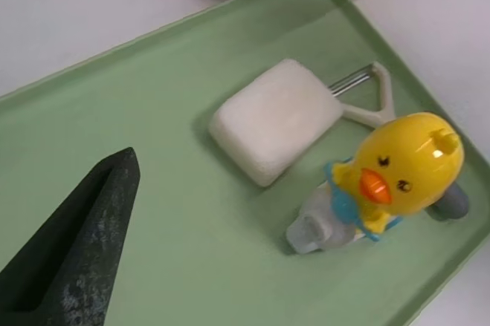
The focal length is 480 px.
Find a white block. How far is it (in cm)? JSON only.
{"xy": [273, 119], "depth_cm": 32.3}
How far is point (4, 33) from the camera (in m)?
0.317
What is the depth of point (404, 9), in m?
0.452
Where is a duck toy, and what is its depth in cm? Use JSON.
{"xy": [398, 174], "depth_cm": 24.5}
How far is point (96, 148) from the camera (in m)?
0.305
